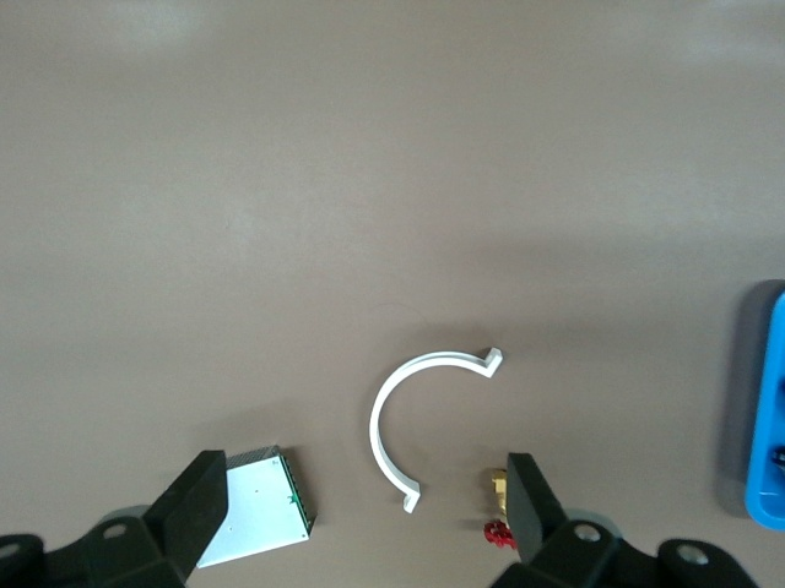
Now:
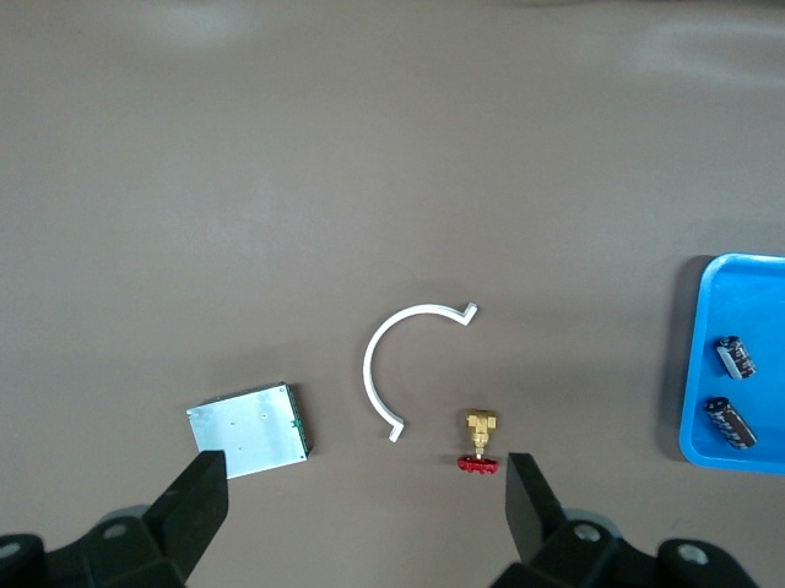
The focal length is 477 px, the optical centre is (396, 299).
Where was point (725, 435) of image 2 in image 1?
out of view
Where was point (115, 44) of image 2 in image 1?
[47, 51]
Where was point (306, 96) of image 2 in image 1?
[284, 106]
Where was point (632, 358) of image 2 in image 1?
[686, 403]
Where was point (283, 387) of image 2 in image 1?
[277, 458]
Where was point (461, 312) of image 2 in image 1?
[483, 361]
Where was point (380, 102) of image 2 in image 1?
[376, 110]
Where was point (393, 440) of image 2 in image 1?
[408, 508]
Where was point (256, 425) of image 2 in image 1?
[248, 502]
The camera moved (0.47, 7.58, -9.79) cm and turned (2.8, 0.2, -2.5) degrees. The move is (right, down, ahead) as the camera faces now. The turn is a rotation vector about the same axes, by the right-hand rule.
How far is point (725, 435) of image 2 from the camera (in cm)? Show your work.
Match in image 1: out of view, so can't triangulate
Depth by eye: about 57.8 cm
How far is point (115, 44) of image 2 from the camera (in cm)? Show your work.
Match in image 1: (47, 51)
Lens distortion: small
Without the rotation = (47, 51) rotated by (-2.8, -0.2, 2.5) degrees = (63, 65)
Disparity in x = 63 - 115 = -52 px
Pixels from centre = 63 - 396 = -333 px
Depth = (focal length * move right - pixels from centre * move ahead) / disparity = (477 * 0.47 - (-333) * (-9.79)) / (-52) = (224.19 - 3260.07) / (-52) = -3035.88 / (-52) = 58.4 cm
